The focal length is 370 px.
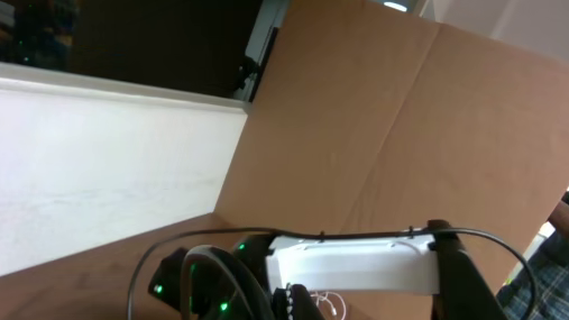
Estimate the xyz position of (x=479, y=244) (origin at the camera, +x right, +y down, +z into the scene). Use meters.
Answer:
(0.485, 0.210, 0.910)

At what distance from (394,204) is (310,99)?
0.38 m

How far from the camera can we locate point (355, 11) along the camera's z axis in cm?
99.5

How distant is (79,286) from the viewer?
69.6 centimetres

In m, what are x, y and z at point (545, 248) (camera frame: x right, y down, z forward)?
(0.866, 0.295, 1.215)

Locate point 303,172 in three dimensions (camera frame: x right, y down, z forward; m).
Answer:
(0.055, 0.037, 1.083)

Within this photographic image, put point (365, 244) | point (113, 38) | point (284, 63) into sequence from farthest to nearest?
point (284, 63)
point (113, 38)
point (365, 244)

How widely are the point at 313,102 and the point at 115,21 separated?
1.779 feet

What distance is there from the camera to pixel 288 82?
1.08 m

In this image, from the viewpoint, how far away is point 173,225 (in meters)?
1.06

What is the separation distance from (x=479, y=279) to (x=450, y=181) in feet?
2.04

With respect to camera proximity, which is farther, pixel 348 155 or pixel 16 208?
pixel 348 155

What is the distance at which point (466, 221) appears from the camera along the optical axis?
3.013 ft

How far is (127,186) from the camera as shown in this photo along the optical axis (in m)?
0.83

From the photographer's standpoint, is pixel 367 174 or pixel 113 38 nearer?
pixel 113 38

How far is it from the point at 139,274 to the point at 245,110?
0.56 m

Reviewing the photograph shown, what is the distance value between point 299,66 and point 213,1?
11.40 inches

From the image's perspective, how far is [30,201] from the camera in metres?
0.63

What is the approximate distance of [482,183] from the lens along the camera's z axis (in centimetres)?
89.6

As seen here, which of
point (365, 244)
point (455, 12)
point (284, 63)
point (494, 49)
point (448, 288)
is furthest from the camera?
point (455, 12)

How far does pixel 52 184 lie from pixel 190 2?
524 mm

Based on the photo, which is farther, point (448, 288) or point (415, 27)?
point (415, 27)

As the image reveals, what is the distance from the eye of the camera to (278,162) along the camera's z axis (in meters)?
1.11
